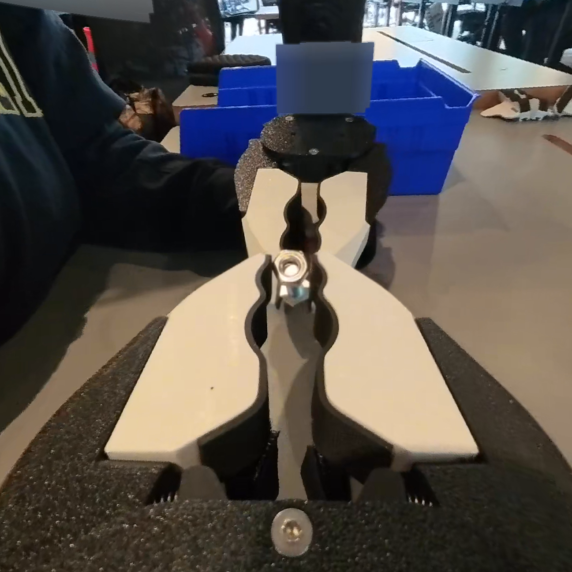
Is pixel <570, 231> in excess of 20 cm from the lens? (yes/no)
yes

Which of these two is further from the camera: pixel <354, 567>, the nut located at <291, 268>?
the nut located at <291, 268>

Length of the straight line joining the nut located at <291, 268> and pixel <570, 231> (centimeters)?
32.2 cm

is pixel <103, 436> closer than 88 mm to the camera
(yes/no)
yes

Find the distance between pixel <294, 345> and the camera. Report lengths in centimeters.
24.2 cm

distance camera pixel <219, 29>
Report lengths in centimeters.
129.8 cm

